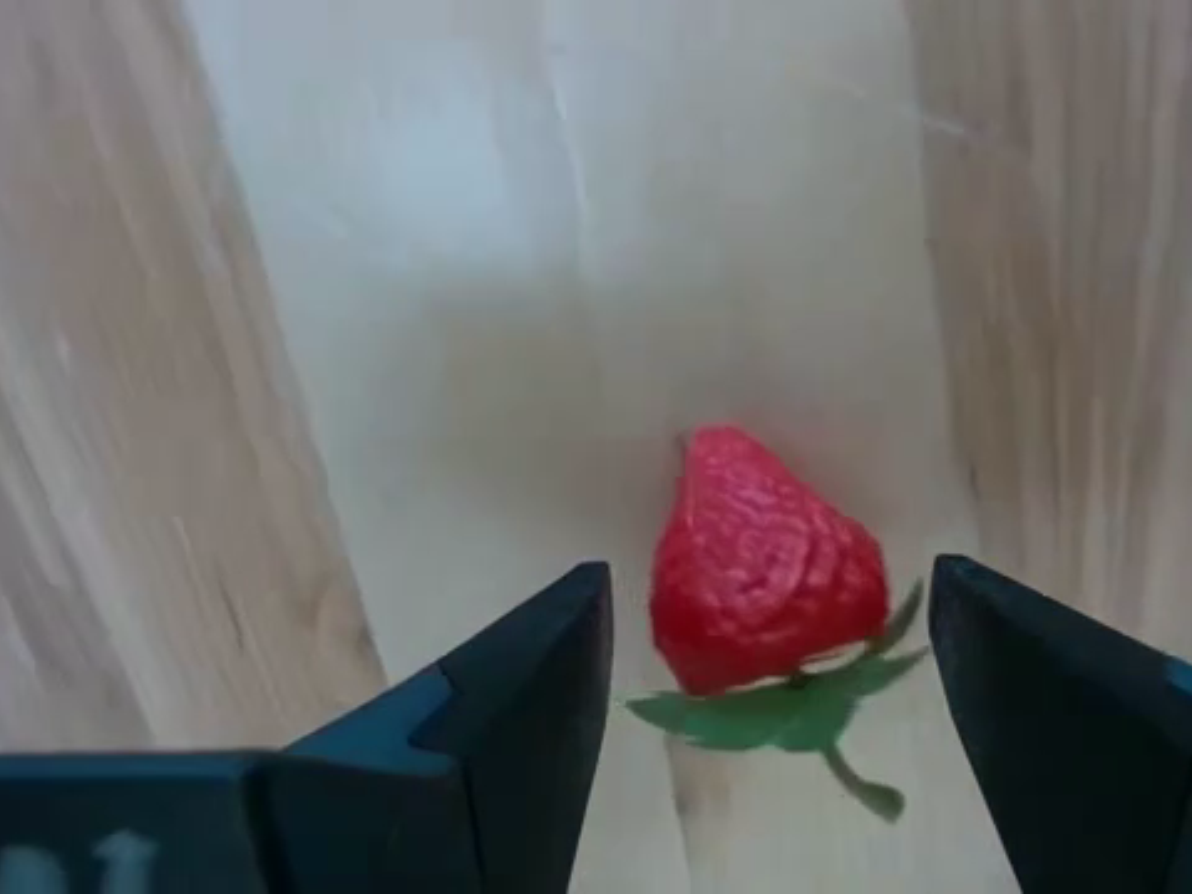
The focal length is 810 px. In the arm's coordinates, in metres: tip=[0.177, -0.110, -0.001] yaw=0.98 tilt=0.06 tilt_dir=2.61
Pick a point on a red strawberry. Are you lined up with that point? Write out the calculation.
Red strawberry: pixel (756, 597)
Where the gripper would land: (767, 595)
Gap right in the picture: about -0.003 m
Gap up in the picture: about 0.006 m
Picture right, in the arm's axes = (cos(yaw), sin(yaw)) = (cos(0.98), sin(0.98)) = (0.557, 0.830)
Picture up, in the arm's axes = (-sin(yaw), cos(yaw)) = (-0.830, 0.557)
Move = gap right * picture right + gap up * picture up = -0.003 * (0.557, 0.830) + 0.006 * (-0.830, 0.557) = (-0.007, 0.001) m
Goal = tip + move = (0.177, -0.110) + (-0.007, 0.001) = (0.170, -0.109) m
Length of the move = sqrt((-0.007)^2 + 0.001^2) = 0.007 m
Lined up (within 0.02 m)? 0.007 < 0.02, so yes
